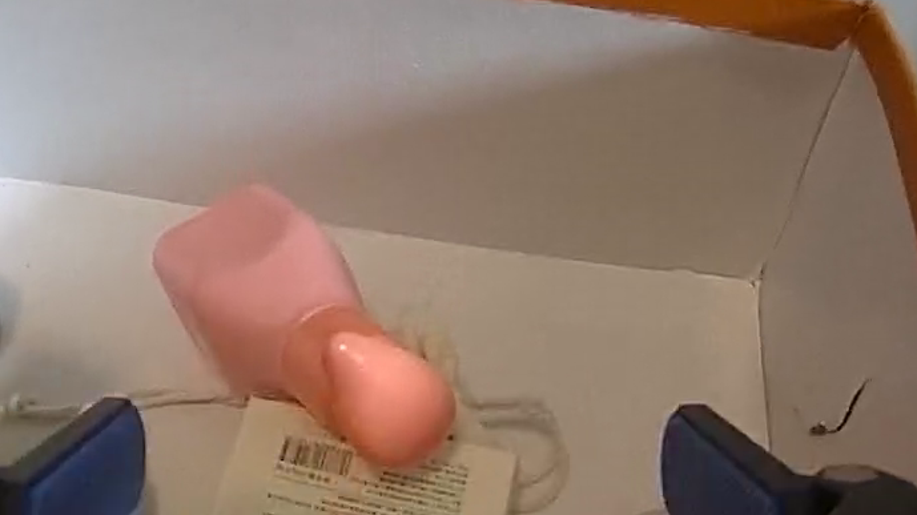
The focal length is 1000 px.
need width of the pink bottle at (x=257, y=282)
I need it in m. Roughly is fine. 0.04 m
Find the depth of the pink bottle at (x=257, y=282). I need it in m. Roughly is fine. 0.24 m
